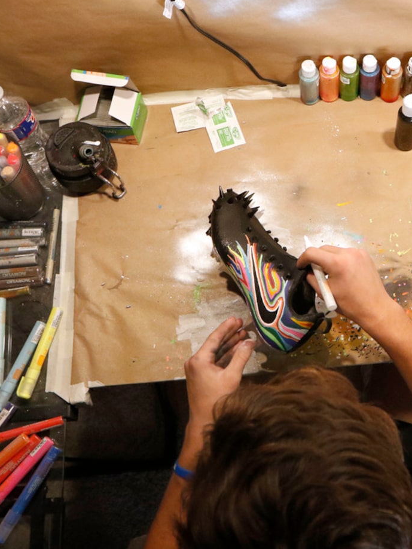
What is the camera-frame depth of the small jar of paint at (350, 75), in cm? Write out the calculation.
Opposite edges: (349, 55), (349, 101)
Physical span parallel to the image plane ≈ 9.0 cm
Span in the image = 101 - 55 = 46 px
Focal length ≈ 530 px
Distance = focal length · physical span / span in the image = 530 · 9.0 / 46 = 103.7 cm
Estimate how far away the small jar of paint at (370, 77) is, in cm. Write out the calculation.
Opposite edges: (370, 54), (369, 100)
Physical span parallel to the image plane ≈ 9.1 cm
Span in the image = √((370 - 369)² + (100 - 54)²) = 46 px
Distance = focal length · physical span / span in the image = 530 · 9.1 / 46 = 104.8 cm
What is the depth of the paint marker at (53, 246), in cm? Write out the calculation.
Opposite edges: (56, 208), (48, 284)
Physical span parallel to the image plane ≈ 15.1 cm
Span in the image = √((56 - 48)² + (284 - 208)²) = 76 px
Distance = focal length · physical span / span in the image = 530 · 15.1 / 76 = 105.3 cm
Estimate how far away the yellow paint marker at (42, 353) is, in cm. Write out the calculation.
Opposite edges: (58, 306), (22, 398)
Physical span parallel to the image plane ≈ 18.1 cm
Span in the image = √((58 - 22)² + (398 - 306)²) = 99 px
Distance = focal length · physical span / span in the image = 530 · 18.1 / 99 = 96.9 cm
